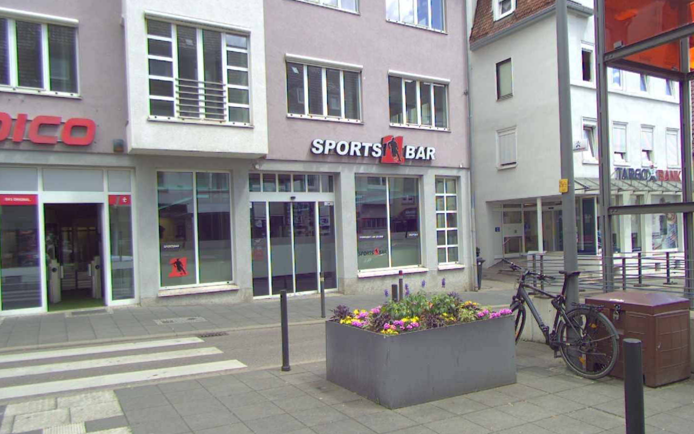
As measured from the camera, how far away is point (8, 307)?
998 cm

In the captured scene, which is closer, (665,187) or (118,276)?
(118,276)

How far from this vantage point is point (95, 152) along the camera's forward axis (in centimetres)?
1074

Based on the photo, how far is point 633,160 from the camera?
21.2m

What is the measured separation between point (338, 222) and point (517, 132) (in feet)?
34.6

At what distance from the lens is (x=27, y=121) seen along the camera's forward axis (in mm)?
10013

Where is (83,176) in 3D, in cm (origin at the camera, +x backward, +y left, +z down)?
(-1072, 572, -83)

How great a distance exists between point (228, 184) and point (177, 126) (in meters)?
2.04

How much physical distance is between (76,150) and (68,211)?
8786 mm

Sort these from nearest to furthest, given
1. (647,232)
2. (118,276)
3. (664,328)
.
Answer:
(664,328)
(118,276)
(647,232)

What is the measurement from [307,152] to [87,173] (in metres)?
5.32

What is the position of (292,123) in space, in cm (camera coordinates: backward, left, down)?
(-1304, 143, -236)

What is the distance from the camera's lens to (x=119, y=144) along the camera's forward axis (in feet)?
35.7

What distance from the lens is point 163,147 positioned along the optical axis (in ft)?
36.1

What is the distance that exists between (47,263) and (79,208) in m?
6.97

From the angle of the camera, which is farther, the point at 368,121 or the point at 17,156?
the point at 368,121

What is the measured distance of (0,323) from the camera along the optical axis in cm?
860

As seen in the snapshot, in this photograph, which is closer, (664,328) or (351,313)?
(664,328)

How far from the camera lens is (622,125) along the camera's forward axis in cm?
2100

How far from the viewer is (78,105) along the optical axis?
1052 centimetres

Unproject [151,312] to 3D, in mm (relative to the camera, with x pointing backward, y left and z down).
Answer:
(-9866, 3938, 1847)

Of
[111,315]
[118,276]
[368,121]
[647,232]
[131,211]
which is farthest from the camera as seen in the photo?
[647,232]

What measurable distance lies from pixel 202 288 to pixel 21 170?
175 inches
